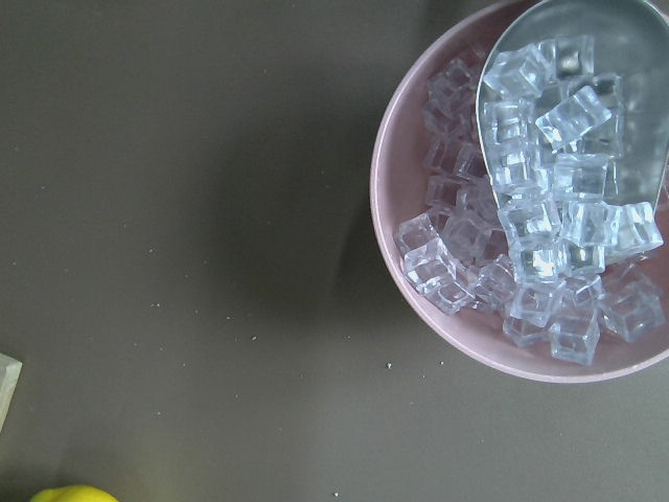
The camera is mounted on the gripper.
The camera sees the surface at (x=517, y=246) at a depth of twenty-six centimetres.
From where the picture was taken, the surface at (x=409, y=485) is about thirty-four centimetres away.
The segment joining the surface at (x=517, y=246) and the surface at (x=409, y=485) has a length of nineteen centimetres.
The distance separating the surface at (x=280, y=99) and the surface at (x=172, y=306) is roughly seventeen centimetres.
Relative to the camera, the surface at (x=147, y=115) sits at a depth of thirty-five centimetres.
The depth of the surface at (x=364, y=122) is thirty-four centimetres.
From the lens, the surface at (x=172, y=306) is about thirty-five centimetres away.
The surface at (x=171, y=363) has a depth from the camera of thirty-five centimetres.
